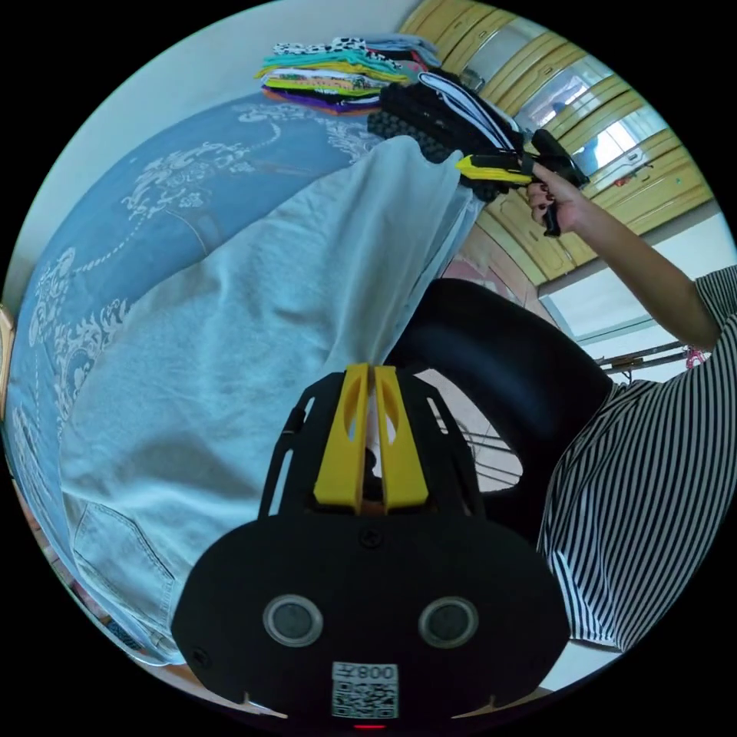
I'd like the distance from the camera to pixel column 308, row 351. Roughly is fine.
About 304 mm
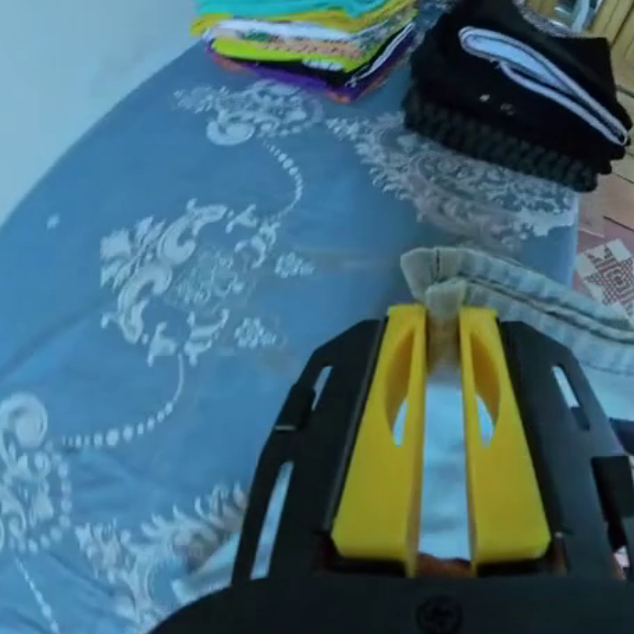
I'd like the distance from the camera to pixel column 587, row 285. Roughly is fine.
About 1499 mm
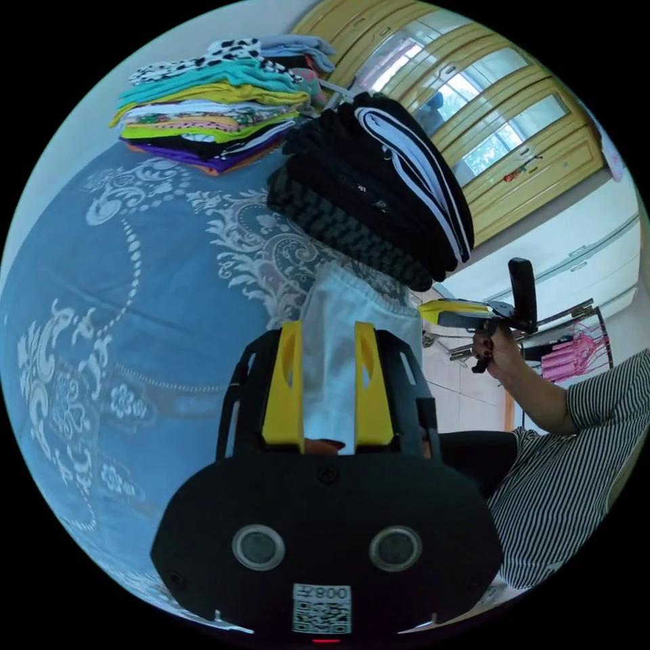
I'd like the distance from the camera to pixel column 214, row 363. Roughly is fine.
About 278 mm
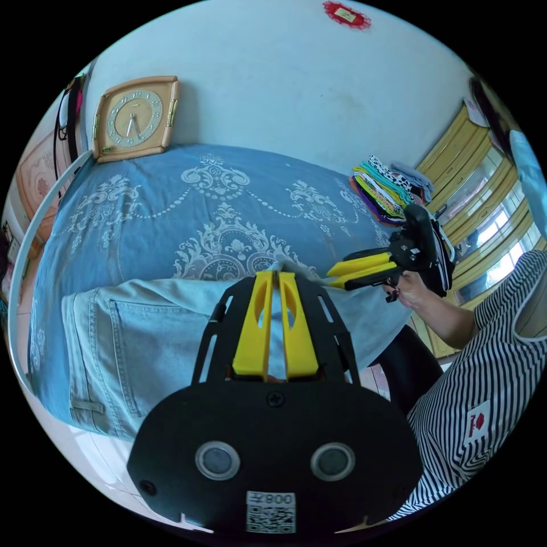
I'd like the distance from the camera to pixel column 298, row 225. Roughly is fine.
About 692 mm
